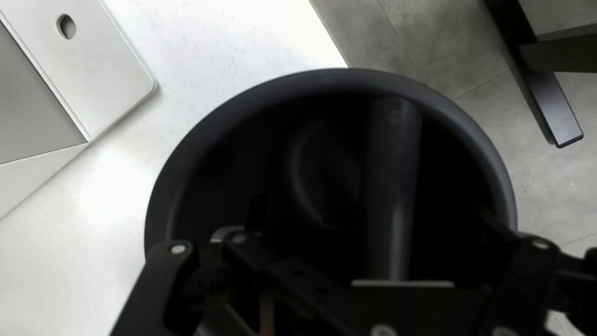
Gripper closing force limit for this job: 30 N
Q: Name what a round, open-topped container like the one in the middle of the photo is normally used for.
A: Holding things
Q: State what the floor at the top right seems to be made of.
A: The floor seems to be made of grey tiles.
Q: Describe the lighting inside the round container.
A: Very dark and shadowy
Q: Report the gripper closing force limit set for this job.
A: The gripper closing force limit is 30 N.
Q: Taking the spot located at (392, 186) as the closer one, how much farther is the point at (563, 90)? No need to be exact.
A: About 87 cm.
